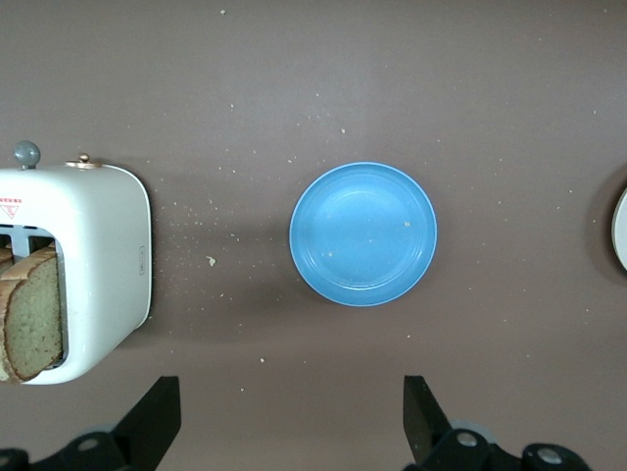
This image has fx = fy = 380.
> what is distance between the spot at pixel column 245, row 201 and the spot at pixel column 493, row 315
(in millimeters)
about 400 millimeters
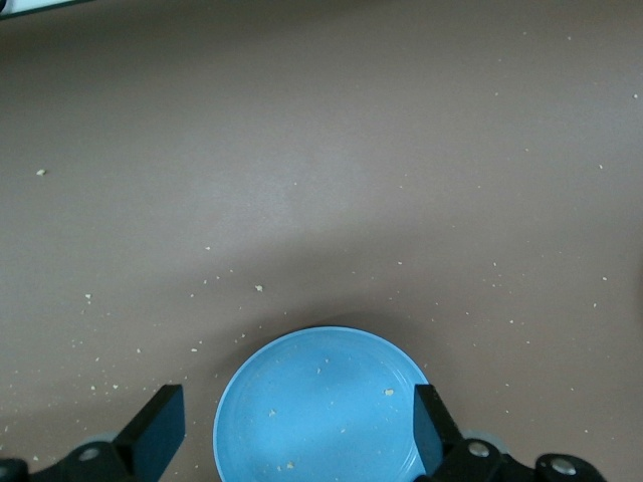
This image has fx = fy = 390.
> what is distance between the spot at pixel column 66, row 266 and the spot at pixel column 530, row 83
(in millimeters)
about 449 millimeters
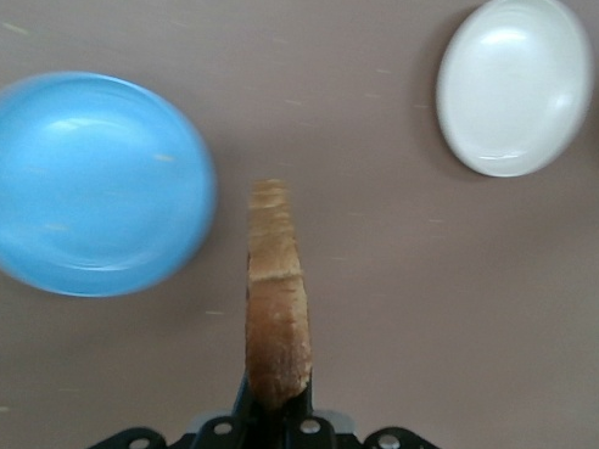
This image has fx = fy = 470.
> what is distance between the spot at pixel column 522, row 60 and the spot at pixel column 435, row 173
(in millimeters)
about 161 millimeters
